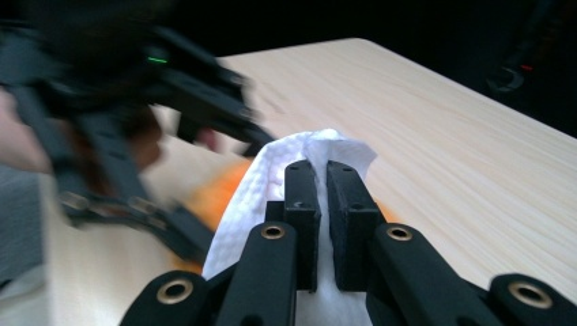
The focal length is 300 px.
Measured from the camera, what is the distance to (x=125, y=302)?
19.6 centimetres

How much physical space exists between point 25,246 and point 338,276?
1193mm

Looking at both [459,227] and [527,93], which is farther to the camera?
[527,93]

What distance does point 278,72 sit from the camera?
1.612ft

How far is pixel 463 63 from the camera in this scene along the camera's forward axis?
1.479 meters

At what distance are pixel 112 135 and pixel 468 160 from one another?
36.4 cm

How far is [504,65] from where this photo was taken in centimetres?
157.1

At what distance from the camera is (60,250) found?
220 mm

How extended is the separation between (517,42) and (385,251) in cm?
198.4

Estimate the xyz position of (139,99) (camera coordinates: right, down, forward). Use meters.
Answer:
(-0.075, -0.032, 0.149)

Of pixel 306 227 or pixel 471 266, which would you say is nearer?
pixel 306 227

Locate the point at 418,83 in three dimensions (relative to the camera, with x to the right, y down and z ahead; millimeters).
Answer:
(224, -137, 507)

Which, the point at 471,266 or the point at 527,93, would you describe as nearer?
the point at 471,266

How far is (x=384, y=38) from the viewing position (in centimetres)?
130.4

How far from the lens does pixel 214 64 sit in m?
0.163

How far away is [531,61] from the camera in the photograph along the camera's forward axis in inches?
62.52

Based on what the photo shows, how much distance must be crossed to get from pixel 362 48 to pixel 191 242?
61.0 cm

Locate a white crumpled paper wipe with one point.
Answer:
(298,159)
